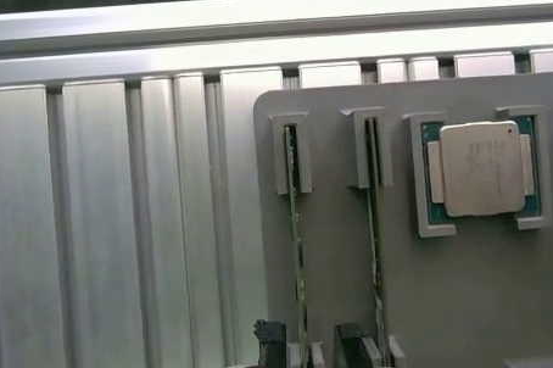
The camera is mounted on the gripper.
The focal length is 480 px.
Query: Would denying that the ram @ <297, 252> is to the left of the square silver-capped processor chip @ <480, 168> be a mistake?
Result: yes
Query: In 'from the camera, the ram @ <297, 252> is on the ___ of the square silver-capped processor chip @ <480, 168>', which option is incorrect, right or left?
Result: right
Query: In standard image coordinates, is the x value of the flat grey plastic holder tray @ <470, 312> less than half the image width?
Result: no
